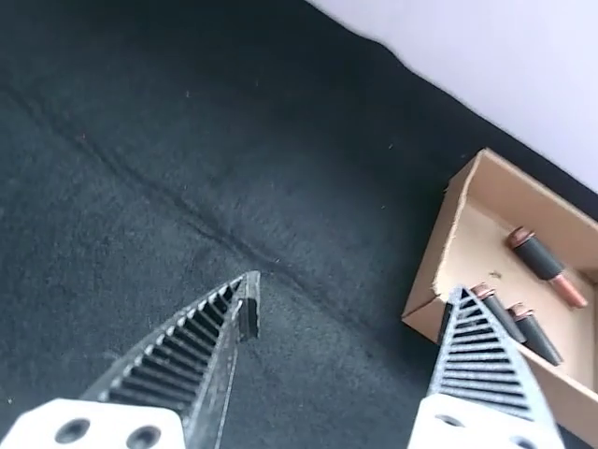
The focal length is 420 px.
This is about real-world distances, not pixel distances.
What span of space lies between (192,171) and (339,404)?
0.16 metres

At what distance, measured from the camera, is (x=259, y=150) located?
0.29 metres

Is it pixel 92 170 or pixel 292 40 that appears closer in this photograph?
pixel 92 170

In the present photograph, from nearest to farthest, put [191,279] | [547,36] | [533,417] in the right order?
[533,417] < [191,279] < [547,36]

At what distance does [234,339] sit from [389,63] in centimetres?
37.7

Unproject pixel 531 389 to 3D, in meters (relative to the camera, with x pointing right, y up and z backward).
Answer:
(0.046, -0.033, -0.082)

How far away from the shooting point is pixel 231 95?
0.31 meters

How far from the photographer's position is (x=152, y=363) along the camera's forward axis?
0.291 ft

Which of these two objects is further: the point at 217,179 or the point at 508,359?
the point at 217,179

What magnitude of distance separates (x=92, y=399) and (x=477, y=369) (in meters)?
0.07

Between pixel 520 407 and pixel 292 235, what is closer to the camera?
pixel 520 407

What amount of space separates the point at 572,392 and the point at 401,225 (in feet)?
0.45

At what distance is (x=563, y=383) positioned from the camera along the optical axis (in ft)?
0.73

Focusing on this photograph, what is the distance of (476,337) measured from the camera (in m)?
0.10

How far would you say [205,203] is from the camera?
255 millimetres

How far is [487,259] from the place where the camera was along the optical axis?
303mm

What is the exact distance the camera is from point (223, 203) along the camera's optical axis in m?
0.26

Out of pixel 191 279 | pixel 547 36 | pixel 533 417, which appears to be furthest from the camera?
pixel 547 36

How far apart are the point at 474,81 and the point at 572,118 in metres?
0.09

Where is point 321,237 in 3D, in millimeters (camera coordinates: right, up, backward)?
(21, -12, -273)

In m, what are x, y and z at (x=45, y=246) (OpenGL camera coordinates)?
(-0.119, -0.014, -0.207)

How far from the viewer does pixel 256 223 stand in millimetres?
261

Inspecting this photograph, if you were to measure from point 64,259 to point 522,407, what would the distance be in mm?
200
